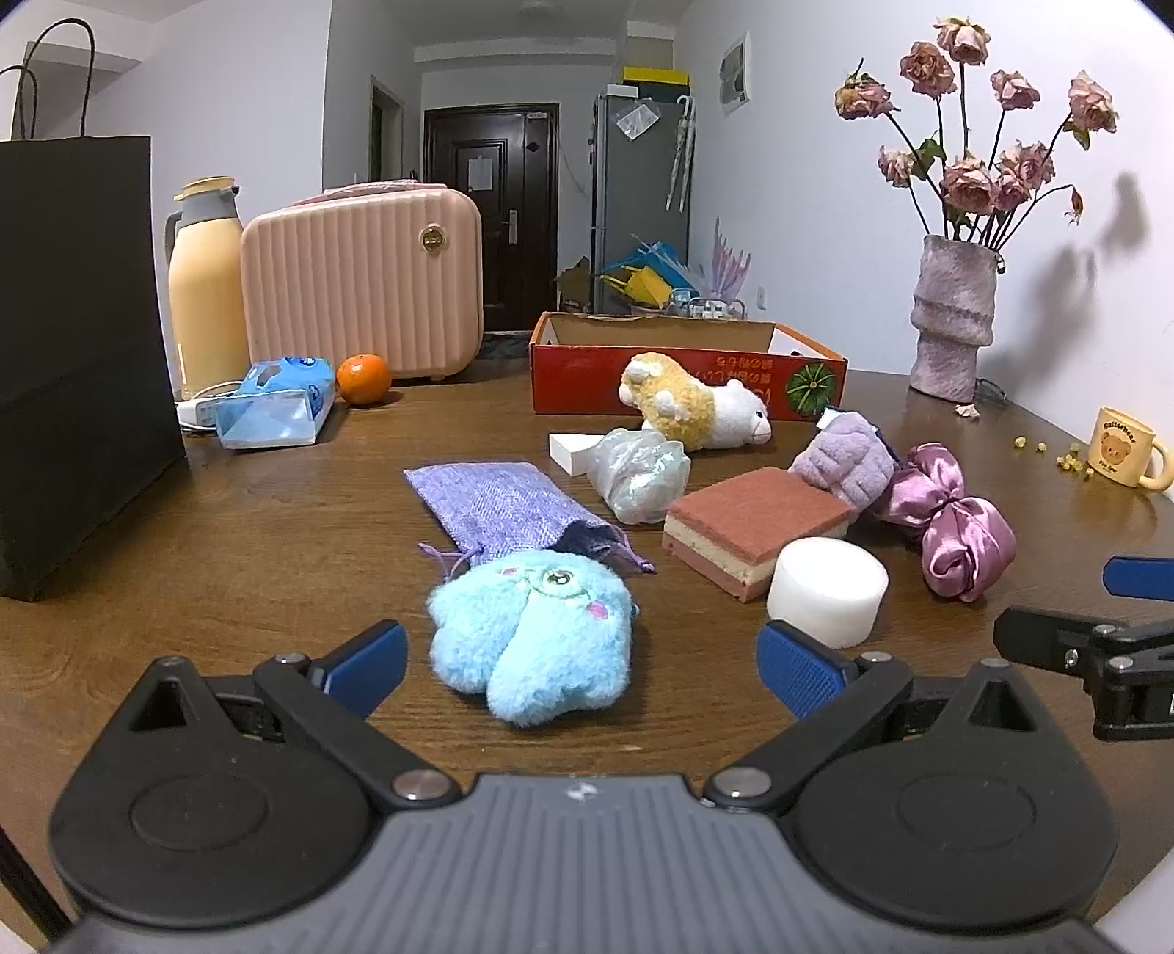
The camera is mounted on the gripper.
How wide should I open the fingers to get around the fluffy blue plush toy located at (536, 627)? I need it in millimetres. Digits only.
81
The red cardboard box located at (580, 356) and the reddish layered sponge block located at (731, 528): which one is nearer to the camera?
reddish layered sponge block
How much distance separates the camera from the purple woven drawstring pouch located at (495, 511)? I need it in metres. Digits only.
0.292
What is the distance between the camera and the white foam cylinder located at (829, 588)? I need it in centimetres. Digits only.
23.6
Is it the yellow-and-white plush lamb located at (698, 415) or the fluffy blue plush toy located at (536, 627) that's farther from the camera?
yellow-and-white plush lamb
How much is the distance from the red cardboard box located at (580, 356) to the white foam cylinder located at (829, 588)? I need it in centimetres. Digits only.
34.3
